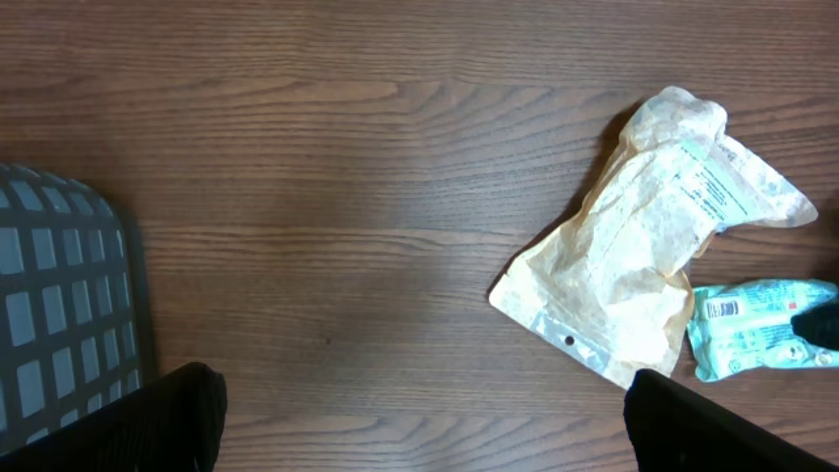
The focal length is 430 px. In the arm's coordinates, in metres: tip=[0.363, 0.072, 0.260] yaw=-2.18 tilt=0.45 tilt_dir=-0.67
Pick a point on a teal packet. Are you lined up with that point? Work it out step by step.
Teal packet: at (743, 340)
Going straight down, the gripper lands at: (410, 273)
Error right in the image: about 0.273 m
Error up in the image: about -0.051 m
Image right, in the arm's axes = (cos(yaw), sin(yaw)) = (cos(-2.18), sin(-2.18)) = (-0.572, -0.820)
Image up, in the arm's axes = (-sin(yaw), cos(yaw)) = (0.820, -0.572)
Move = error right * image right + error up * image up = 0.273 * (-0.572, -0.820) + (-0.051) * (0.820, -0.572) = (-0.198, -0.195) m
Target = tip + move = (0.363, 0.072) + (-0.198, -0.195) = (0.165, -0.123) m
Distance to move = sqrt((-0.198)^2 + (-0.195)^2) = 0.278 m
Lined up (within 0.02 m)? 0.278 >= 0.02, so no
